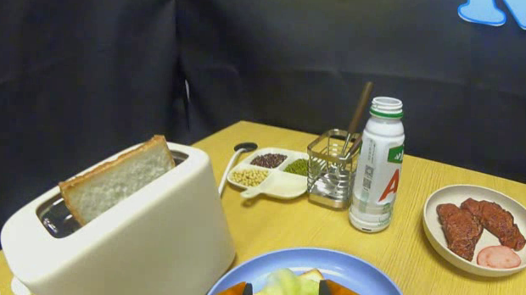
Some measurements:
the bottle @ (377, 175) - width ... 2.0 inches
